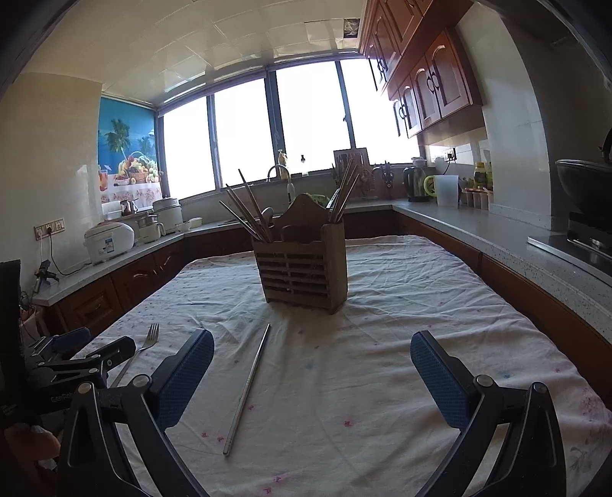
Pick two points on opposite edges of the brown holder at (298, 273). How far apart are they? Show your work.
Actual span ≈ 15.7 cm
Edge pixels: (261, 283), (346, 265)
Span in pixels = √((346 − 261)² + (283 − 265)²) = 87 px
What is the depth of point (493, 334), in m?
0.22
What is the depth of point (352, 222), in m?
1.39
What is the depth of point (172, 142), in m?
2.01
